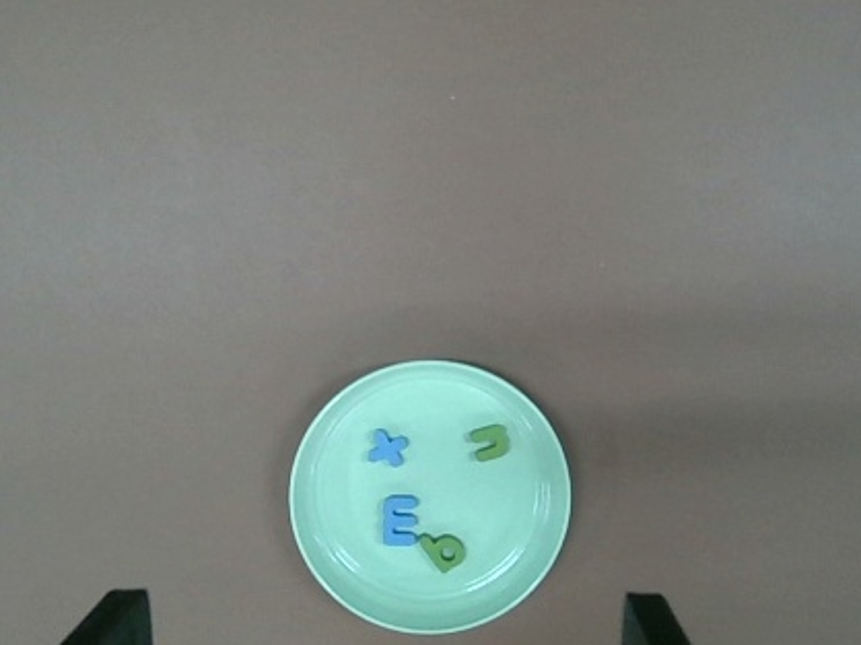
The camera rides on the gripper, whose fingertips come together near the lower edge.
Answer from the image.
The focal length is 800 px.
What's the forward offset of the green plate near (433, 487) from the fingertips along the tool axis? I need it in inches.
Roughly 16.5 inches ahead of the tips.

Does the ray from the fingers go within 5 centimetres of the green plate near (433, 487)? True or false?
false

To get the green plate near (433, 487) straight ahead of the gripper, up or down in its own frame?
Move down.

